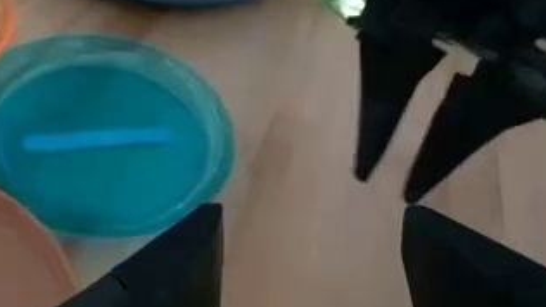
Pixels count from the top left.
Along the camera's viewing axis, how much farther is the cyan plate at x=95, y=133 than pixel x=446, y=2?
=> 3.9 inches
Measure how far the cyan plate at x=95, y=133 and pixel x=446, y=278 are from each other.
=> 11.5 inches
the depth at pixel x=417, y=276?
=> 3.8 inches
Find the distance between pixel x=121, y=275 and pixel x=446, y=2.
=> 8.3 inches
Looking at this photo, what's the depth of pixel x=121, y=275?
=> 2.9 inches
Work out how far pixel x=218, y=187 is from the camera's viewpoint.
=> 13.5 inches
